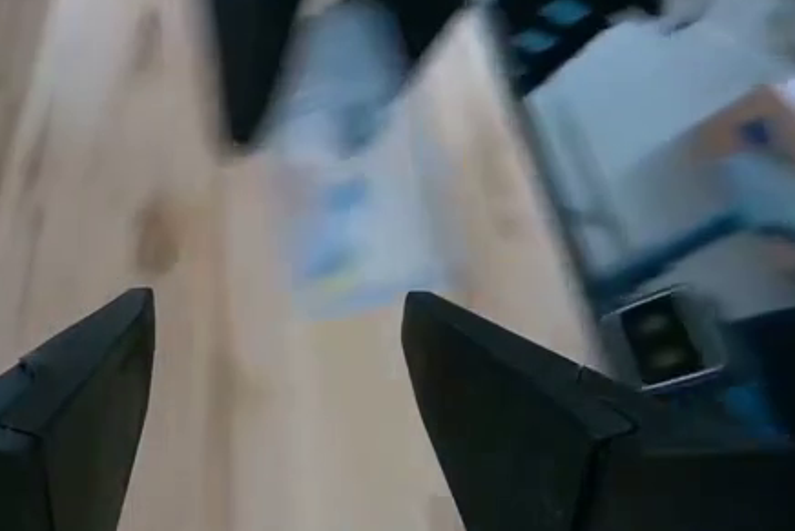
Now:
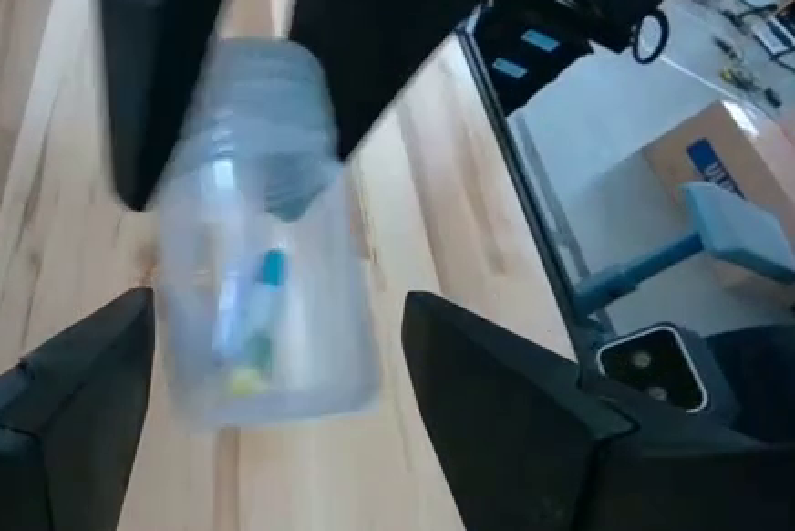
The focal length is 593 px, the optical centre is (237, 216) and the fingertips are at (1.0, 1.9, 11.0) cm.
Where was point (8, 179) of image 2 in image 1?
[13, 145]
